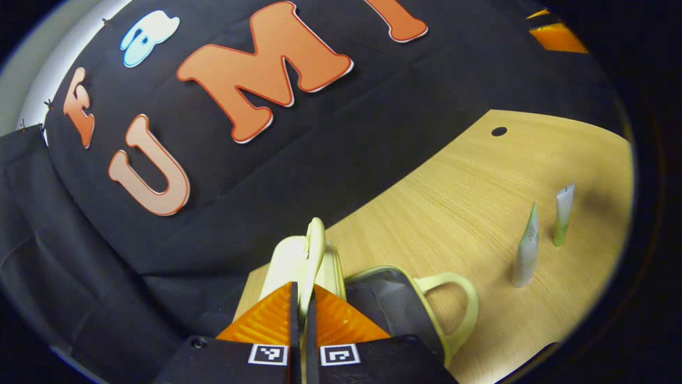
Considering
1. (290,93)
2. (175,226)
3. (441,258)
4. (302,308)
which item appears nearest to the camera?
(302,308)

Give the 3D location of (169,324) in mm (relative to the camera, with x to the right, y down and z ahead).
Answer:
(-686, 669, 564)

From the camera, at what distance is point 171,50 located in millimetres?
342

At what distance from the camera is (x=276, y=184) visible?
603 mm

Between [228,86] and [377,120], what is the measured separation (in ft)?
1.34

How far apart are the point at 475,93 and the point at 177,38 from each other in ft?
2.97

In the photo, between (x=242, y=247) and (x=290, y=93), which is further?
(x=242, y=247)

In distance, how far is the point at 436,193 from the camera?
1.831 feet

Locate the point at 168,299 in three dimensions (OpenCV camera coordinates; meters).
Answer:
(-0.713, 0.549, 0.636)

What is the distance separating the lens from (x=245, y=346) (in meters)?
0.06

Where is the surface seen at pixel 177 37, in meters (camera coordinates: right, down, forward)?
(-0.411, -0.484, 0.329)

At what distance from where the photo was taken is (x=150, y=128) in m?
0.43

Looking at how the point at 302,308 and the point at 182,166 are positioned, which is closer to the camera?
the point at 302,308

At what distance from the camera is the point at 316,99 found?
1.693 feet

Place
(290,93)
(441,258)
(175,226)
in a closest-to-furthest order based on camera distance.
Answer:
1. (441,258)
2. (290,93)
3. (175,226)

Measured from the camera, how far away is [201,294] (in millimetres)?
695

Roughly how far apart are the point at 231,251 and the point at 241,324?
705 mm

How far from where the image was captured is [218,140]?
50.2 centimetres

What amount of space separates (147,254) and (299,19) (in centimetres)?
104.0

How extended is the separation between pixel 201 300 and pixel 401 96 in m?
1.13

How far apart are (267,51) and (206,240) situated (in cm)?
68.5

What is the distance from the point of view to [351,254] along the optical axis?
1.879ft

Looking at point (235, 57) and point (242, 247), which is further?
point (242, 247)
